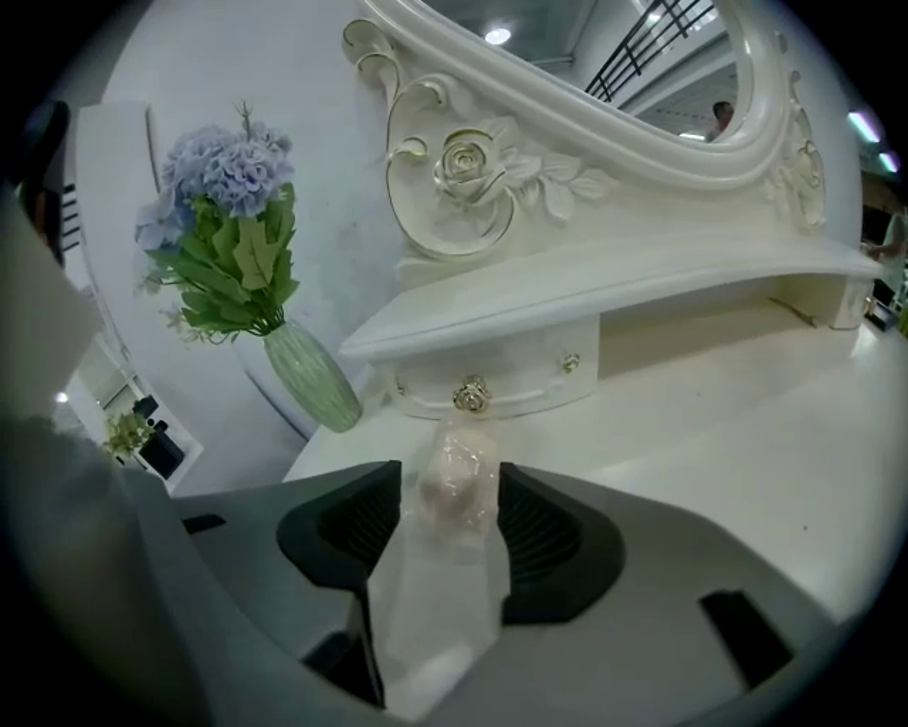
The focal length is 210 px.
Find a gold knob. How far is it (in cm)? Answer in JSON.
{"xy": [471, 394], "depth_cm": 13.2}
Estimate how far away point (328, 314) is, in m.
0.337
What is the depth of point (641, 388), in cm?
13.2
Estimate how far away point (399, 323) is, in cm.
15.1
